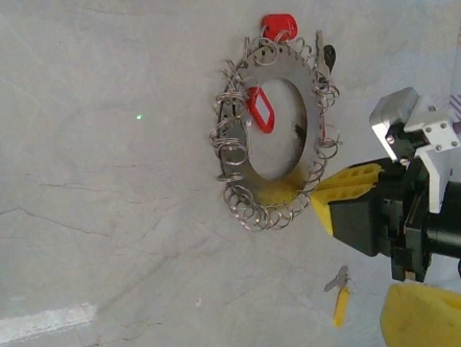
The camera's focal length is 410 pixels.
[request] Suppose a tracker confused the two and placed the red-tagged key at (x=260, y=108) at the silver key at (x=339, y=281)'s location. In the image, is its error toward the right or left?
[reply] right
[request] If you had to point to where the silver key at (x=339, y=281) is, would you point left or right of centre?
[reply] right
[request] Scanning the photo bottom row first and moving up, which gets encountered earlier, the silver key at (x=339, y=281) or the red-tagged key at (x=260, y=108)?
[reply] the silver key
